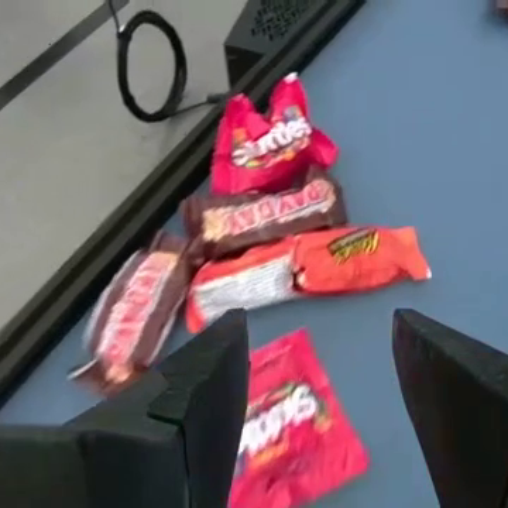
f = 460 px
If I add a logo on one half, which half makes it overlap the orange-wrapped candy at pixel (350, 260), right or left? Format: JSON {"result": "right"}
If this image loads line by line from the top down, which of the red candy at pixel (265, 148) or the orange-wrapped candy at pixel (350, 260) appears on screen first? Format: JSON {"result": "the red candy"}
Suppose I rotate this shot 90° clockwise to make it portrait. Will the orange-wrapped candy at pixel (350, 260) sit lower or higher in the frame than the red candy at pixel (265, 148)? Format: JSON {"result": "lower"}
